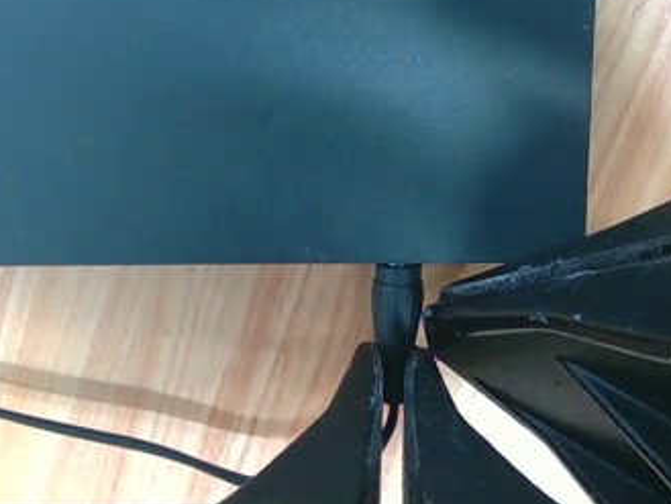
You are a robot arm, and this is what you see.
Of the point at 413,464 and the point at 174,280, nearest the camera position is the point at 413,464.
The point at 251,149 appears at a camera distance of 12cm.
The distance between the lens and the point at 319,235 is 12cm.
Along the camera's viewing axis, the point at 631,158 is 14cm out.
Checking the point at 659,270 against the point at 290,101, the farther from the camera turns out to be the point at 290,101.
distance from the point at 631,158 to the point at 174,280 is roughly 9cm
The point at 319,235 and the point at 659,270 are 5cm apart.
